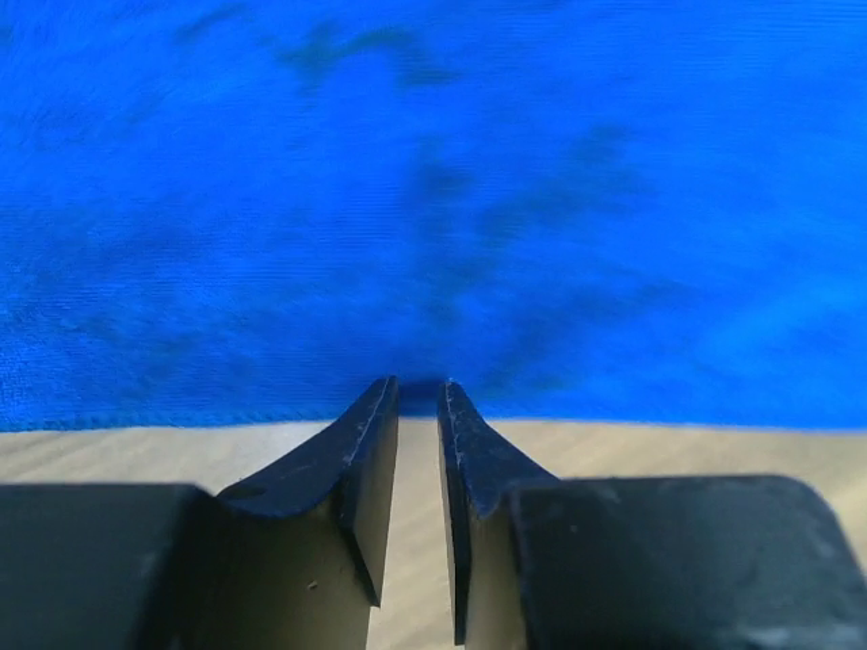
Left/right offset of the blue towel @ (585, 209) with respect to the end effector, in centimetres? right 4.8 cm
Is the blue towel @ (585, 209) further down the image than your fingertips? no
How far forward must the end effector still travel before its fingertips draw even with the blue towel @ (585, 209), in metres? 0.040 m
